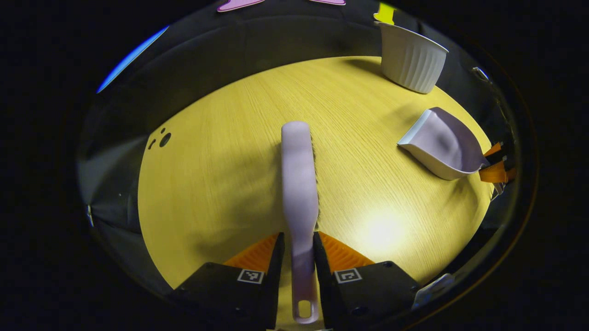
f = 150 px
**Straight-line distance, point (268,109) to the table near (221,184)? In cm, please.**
Approximately 18.3cm.

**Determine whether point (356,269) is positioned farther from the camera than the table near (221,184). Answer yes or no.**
No.

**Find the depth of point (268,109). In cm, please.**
Approximately 26.9cm.

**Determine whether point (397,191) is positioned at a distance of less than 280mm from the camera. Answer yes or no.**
Yes.

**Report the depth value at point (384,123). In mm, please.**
Approximately 218mm.

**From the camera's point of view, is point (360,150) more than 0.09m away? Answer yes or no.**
Yes.

